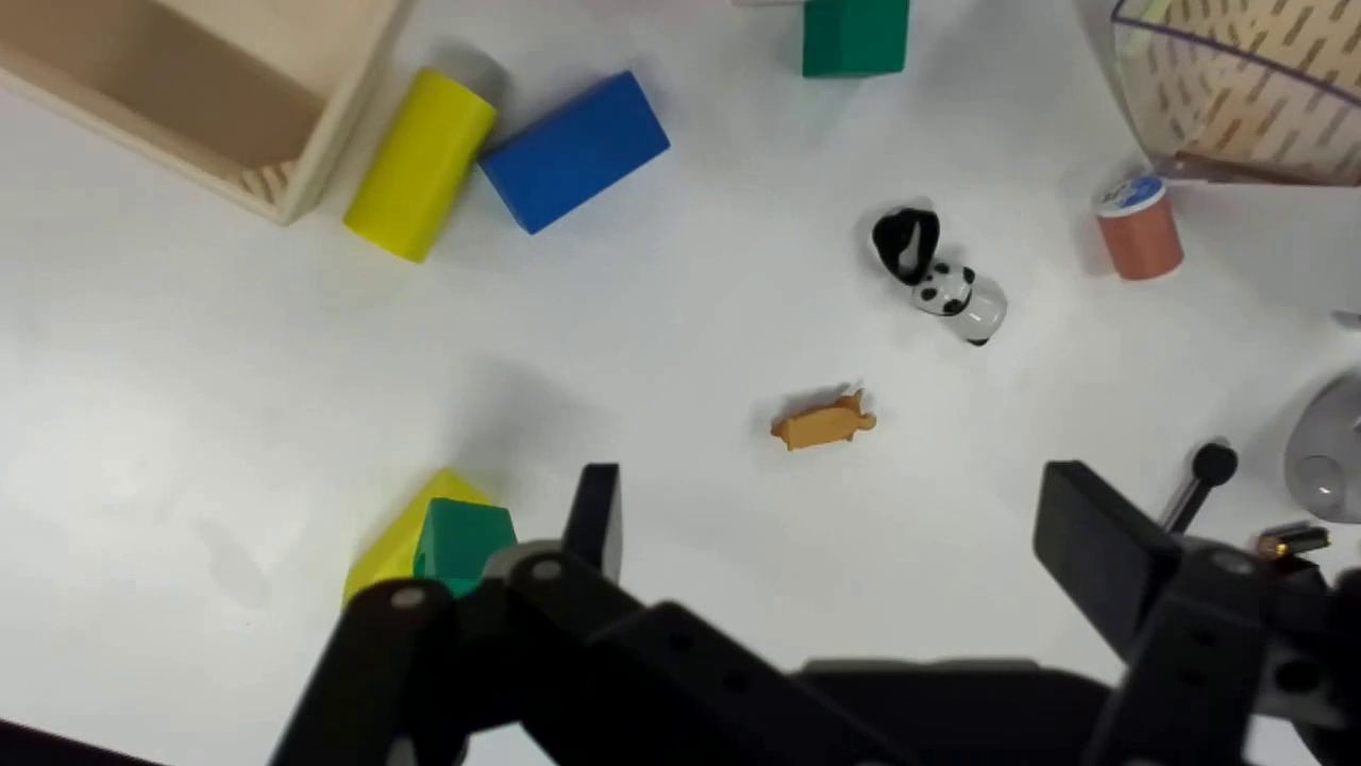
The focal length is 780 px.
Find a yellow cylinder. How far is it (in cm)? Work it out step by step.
Location: (421, 165)
Edges: (381, 248), (463, 85)
Span in the image = √((463 - 381)² + (248 - 85)²) = 182 px
Physical span ≈ 6.0 cm
Distance from the camera = focal length × physical span / span in the image = 780 × 6.0 / 182 = 25.7 cm
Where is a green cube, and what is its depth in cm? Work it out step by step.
Location: (854, 37)
Edges: (802, 39), (907, 39)
Span in the image = 907 - 802 = 105 px
Physical span ≈ 4.0 cm
Distance from the camera = focal length × physical span / span in the image = 780 × 4.0 / 105 = 29.7 cm
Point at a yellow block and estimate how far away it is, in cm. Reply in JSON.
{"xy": [400, 543], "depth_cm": 29.4}
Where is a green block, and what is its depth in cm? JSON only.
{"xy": [464, 538], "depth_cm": 26.3}
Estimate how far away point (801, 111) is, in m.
0.32
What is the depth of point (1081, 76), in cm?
35.6
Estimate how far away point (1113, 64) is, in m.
0.36
